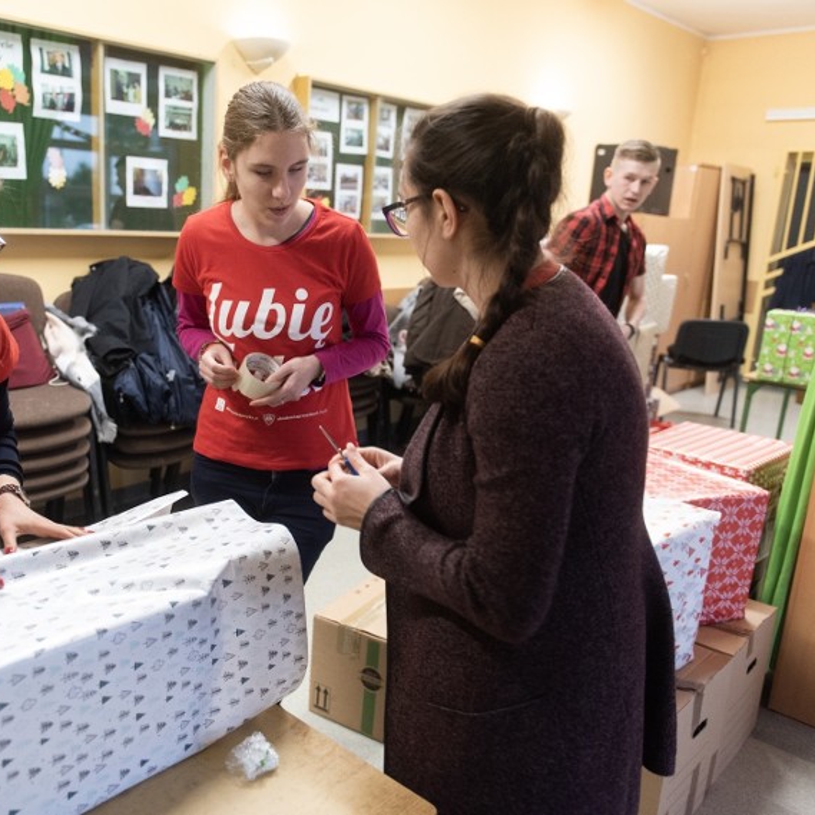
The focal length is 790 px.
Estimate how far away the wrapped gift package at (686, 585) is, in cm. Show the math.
Opposite edges: (679, 501), (679, 670)
True size ≈ 36.7 cm
Size in the image = 670 - 501 = 169 px
Depth = focal length * true size / size in the image = 790 * 36.7 / 169 = 171.6 cm
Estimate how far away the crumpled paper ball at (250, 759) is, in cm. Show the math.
Opposite edges: (234, 773), (271, 743)
True size ≈ 5.8 cm
Size in the image = sqrt((271 - 234)^2 + (773 - 743)^2) = 48 px
Depth = focal length * true size / size in the image = 790 * 5.8 / 48 = 95.5 cm
